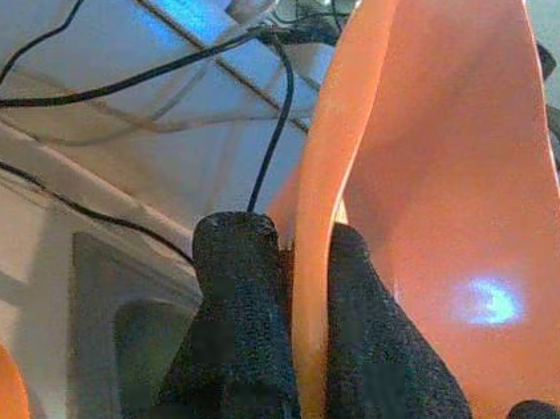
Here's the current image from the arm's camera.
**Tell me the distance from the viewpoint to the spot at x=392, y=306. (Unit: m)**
0.071 m

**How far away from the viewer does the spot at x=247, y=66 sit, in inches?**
20.8 in

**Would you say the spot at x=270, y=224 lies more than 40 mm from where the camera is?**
yep

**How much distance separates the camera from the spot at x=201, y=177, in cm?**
56.4 cm

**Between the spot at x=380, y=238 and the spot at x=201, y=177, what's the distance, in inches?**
14.9 in

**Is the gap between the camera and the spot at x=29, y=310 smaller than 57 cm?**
yep

